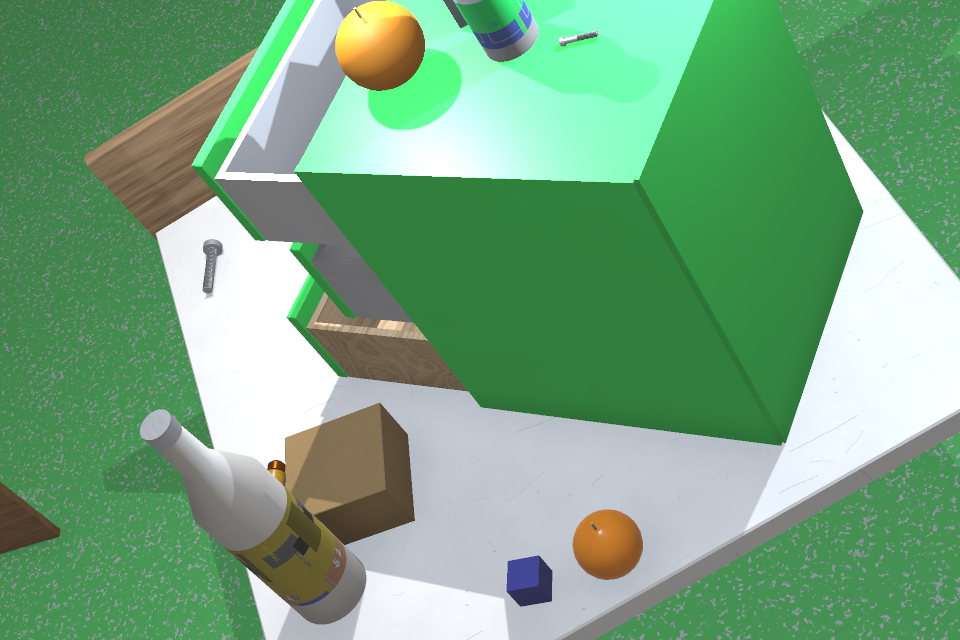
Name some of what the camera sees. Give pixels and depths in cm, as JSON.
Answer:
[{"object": "cube", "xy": [529, 581], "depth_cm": 142.8}]

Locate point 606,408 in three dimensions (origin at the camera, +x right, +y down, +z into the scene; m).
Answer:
(0.117, 0.082, 1.505)

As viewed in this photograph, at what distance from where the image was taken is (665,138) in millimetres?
1202

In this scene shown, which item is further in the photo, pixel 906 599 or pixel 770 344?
pixel 906 599

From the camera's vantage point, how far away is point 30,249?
3.315 metres

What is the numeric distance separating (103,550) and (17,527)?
16.2cm

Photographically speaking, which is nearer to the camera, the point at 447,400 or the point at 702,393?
the point at 702,393

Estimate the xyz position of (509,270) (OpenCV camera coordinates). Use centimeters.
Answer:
(2.5, -4.1, 135.3)

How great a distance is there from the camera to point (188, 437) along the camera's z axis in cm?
136.2

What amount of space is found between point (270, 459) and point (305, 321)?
0.160m

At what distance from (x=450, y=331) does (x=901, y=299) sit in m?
0.410

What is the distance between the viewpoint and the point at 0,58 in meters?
3.817

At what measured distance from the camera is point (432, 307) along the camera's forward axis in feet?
4.808

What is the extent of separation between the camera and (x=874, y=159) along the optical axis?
2.492 meters

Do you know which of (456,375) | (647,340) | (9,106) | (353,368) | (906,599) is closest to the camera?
(647,340)

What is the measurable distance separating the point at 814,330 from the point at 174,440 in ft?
1.890

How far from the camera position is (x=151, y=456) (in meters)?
2.802

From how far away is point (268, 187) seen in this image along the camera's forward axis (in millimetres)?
1418
